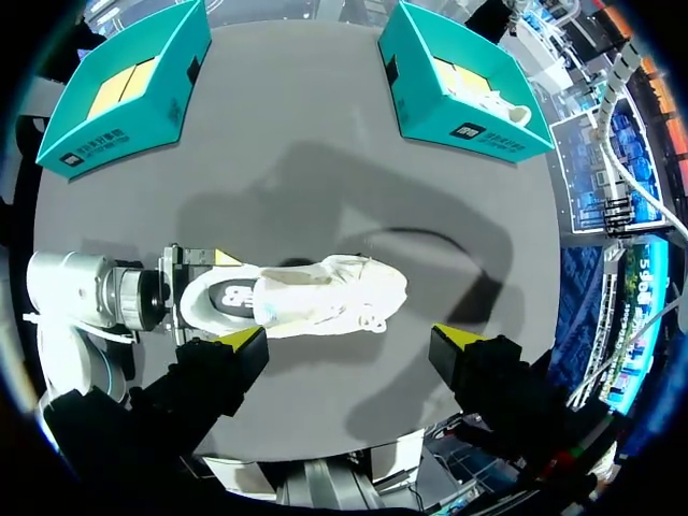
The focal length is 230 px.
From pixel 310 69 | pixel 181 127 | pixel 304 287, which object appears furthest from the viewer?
pixel 310 69

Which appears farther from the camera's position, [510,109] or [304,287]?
[510,109]

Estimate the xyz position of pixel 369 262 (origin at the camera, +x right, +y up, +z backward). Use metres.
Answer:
(0.026, -0.019, -0.293)

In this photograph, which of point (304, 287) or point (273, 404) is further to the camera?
point (273, 404)

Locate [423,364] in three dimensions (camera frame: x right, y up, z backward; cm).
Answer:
(13.8, -21.8, -36.8)

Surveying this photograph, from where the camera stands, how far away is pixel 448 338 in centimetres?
9.7

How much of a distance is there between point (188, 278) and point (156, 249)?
91mm

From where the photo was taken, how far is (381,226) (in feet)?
1.17

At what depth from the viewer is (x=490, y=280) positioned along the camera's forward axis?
418 millimetres

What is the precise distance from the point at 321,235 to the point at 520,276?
495mm

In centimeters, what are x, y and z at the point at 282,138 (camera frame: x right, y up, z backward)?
(-10.6, 17.5, -32.3)

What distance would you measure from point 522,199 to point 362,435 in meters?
0.67

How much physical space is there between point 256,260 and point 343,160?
0.20 meters

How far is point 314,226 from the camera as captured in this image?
33.2cm

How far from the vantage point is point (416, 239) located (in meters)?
0.37

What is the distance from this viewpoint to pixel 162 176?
0.882 feet

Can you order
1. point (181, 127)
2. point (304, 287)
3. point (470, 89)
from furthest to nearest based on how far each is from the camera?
point (470, 89)
point (181, 127)
point (304, 287)

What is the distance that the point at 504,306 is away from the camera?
1.414 feet

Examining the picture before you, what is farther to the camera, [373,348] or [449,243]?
[449,243]

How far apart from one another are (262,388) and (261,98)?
0.49 meters

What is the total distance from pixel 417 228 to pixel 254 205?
0.27m

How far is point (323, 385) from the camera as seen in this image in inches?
12.66

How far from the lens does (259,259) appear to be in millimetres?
310
